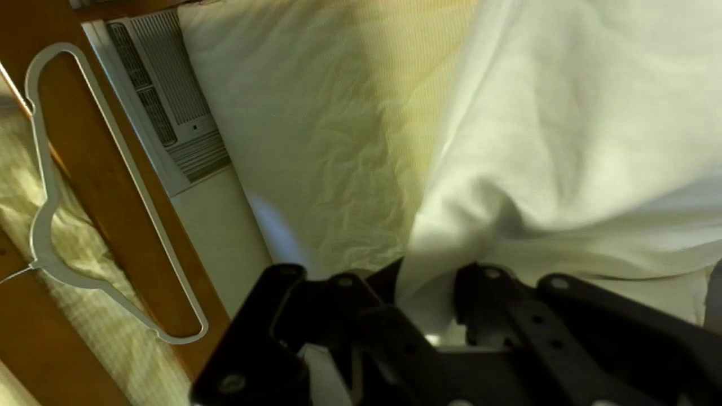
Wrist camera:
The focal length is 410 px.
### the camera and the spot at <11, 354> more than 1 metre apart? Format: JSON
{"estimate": false}

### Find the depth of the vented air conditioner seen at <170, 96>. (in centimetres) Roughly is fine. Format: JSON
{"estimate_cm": 151}

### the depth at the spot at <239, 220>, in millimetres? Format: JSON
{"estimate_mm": 1835}

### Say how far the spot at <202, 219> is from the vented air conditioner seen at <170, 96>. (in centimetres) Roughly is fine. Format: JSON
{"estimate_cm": 49}

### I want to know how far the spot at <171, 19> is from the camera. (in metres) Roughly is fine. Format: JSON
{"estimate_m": 1.49}

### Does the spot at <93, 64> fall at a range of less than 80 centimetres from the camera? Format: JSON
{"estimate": true}

